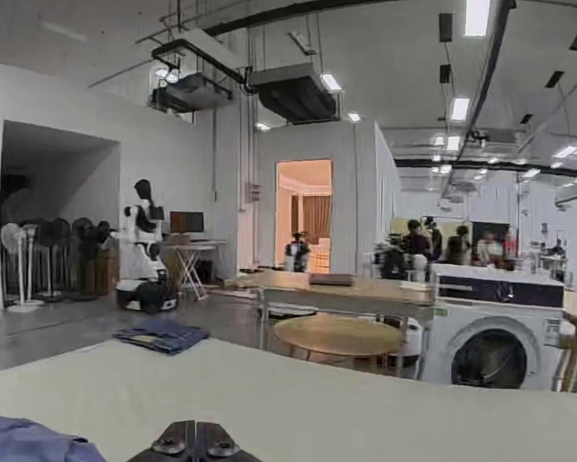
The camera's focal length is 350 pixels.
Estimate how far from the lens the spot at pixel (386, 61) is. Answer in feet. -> 25.4
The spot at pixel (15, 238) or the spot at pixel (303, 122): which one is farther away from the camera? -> spot at pixel (303, 122)
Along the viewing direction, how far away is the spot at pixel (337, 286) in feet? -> 5.4
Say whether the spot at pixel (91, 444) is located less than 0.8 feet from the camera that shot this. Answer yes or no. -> No.
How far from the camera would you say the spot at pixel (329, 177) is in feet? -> 22.7
